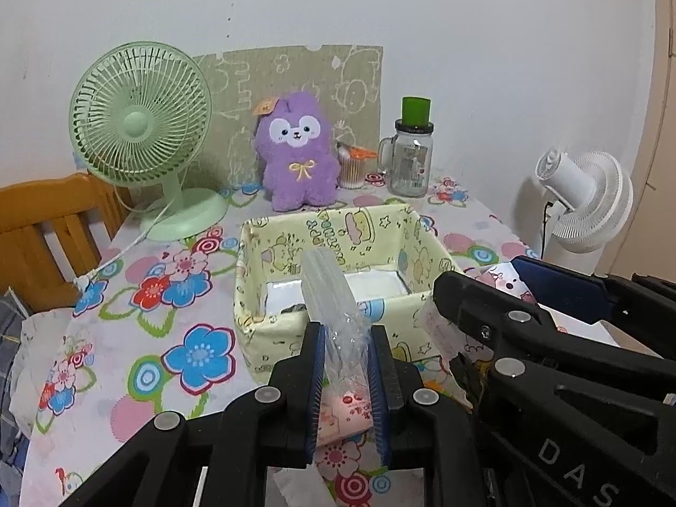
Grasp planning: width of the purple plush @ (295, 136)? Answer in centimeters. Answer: About 12.4 centimeters.
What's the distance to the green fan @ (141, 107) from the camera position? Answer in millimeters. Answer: About 339 millimeters.
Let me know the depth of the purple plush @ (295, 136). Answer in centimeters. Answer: About 54.7 centimeters.
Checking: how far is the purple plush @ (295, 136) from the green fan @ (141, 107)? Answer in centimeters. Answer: About 27.4 centimeters.
